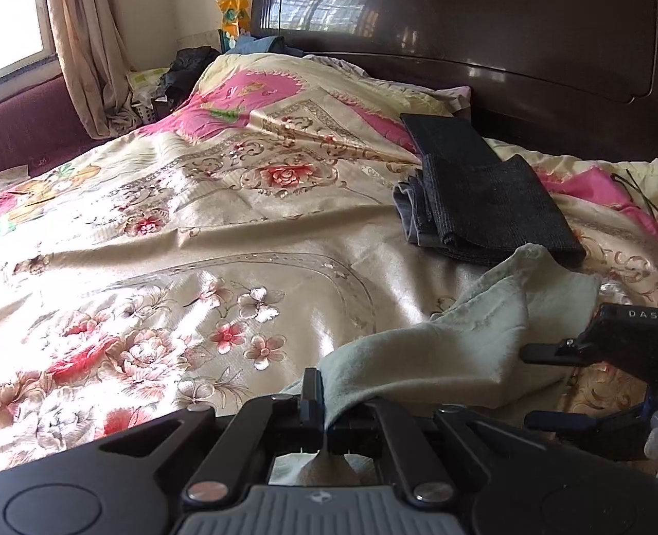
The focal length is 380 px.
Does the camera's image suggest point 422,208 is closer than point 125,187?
Yes

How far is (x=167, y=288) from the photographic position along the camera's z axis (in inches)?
17.46

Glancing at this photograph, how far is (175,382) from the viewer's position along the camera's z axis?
0.328 meters

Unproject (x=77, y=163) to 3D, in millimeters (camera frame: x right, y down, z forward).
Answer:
(-723, -313, 908)

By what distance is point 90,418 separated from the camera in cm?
29.0

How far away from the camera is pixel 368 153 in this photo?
685 mm

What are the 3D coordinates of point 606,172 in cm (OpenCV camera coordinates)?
(50.0, -17.9, 54.2)

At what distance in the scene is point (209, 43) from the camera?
1.755 meters

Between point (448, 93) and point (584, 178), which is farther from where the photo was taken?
point (448, 93)

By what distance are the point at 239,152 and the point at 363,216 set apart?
1.190 feet

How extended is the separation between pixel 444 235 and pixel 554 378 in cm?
21.0

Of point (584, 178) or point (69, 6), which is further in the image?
point (69, 6)

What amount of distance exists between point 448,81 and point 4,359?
1070 mm

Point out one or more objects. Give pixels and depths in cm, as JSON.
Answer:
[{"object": "curtain", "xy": [86, 35], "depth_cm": 146.6}, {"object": "floral bedspread", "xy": [163, 241], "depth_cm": 53.0}, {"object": "dark wooden headboard", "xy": [497, 19], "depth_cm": 70.7}]

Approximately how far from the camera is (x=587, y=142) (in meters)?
0.672

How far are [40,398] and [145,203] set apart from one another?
421 millimetres

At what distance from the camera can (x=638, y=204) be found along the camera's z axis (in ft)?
1.500

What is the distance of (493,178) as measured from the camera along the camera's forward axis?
1.776ft
